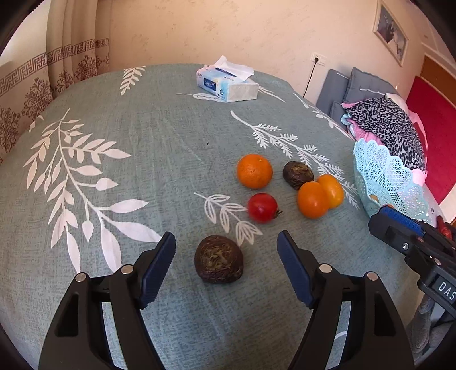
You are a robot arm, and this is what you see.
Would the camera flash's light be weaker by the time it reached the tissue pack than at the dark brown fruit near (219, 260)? Yes.
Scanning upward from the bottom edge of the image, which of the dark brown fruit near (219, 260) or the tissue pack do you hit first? The dark brown fruit.
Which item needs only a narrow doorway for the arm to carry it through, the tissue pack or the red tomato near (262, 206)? The red tomato.
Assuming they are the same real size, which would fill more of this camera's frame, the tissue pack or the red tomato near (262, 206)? The red tomato.
